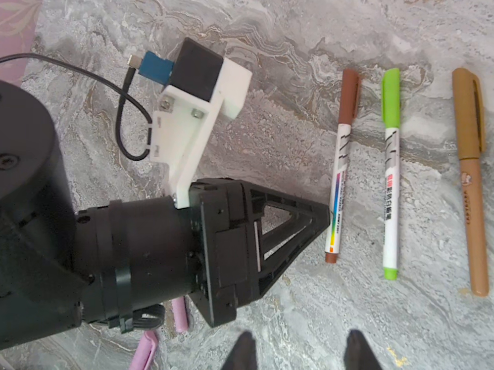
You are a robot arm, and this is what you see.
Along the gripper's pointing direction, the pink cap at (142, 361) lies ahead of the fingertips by 144 millimetres.
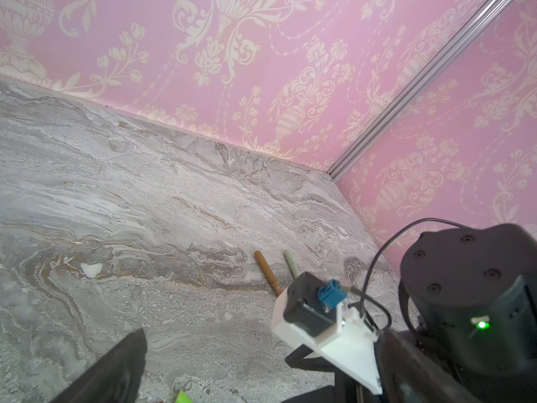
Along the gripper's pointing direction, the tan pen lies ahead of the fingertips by 263 millimetres.
